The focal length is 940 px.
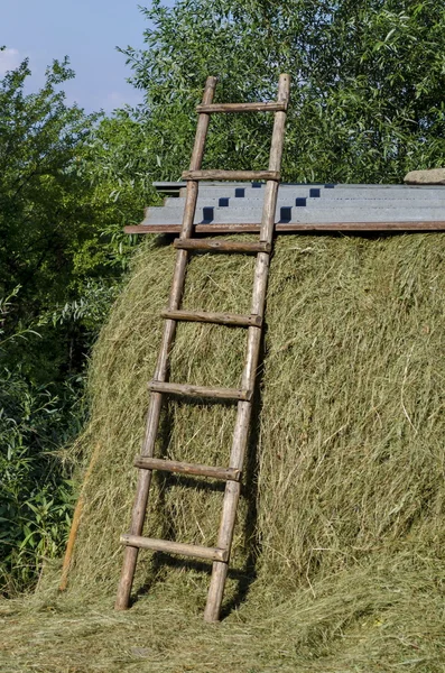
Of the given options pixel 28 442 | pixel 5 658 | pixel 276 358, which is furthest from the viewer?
pixel 28 442

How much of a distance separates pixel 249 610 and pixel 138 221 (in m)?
10.5

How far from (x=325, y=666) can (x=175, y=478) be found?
1914 mm

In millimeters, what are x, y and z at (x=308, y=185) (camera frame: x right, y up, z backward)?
(734, 1281, -8008)

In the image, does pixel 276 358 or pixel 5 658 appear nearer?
pixel 5 658

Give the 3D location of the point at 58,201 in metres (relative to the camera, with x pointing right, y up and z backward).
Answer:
(-2.83, 2.33, -16.27)

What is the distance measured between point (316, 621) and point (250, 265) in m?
2.60

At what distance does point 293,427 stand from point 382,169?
8222mm

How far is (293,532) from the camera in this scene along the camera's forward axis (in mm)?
6551

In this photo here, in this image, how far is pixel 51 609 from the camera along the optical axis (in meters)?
6.64

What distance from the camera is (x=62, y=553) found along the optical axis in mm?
7723

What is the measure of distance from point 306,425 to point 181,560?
1.37 meters

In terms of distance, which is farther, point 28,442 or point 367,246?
point 28,442

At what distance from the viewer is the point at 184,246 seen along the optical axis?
7.09 m

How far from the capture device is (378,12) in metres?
14.0

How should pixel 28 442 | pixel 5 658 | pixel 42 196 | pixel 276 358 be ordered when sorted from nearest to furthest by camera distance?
pixel 5 658 → pixel 276 358 → pixel 28 442 → pixel 42 196

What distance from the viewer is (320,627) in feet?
19.6

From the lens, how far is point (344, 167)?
532 inches

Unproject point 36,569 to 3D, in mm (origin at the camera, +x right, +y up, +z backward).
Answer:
(-1501, -1877, -7602)

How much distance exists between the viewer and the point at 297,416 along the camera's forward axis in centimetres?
662

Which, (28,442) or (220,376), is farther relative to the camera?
(28,442)

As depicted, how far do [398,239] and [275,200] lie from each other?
3.16ft

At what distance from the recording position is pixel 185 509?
22.6 feet
